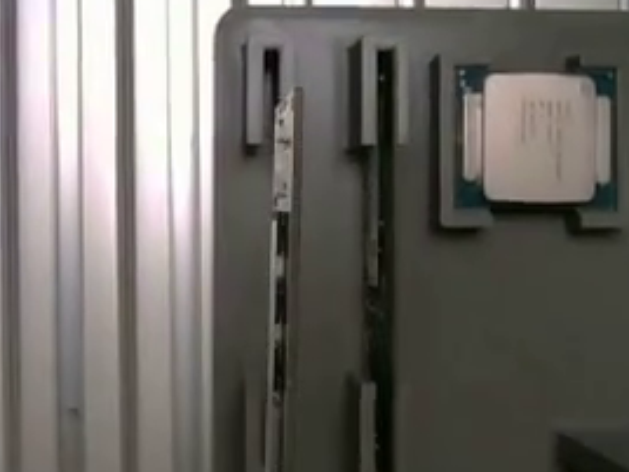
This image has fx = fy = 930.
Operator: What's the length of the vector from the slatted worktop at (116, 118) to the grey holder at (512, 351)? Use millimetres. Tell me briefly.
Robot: I get 157 mm.
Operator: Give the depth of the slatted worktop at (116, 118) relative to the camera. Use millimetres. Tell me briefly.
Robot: Approximately 313 mm.
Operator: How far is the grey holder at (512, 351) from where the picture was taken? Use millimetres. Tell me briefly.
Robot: 325 mm or so.
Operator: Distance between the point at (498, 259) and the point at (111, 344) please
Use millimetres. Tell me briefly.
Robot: Just about 135 mm.
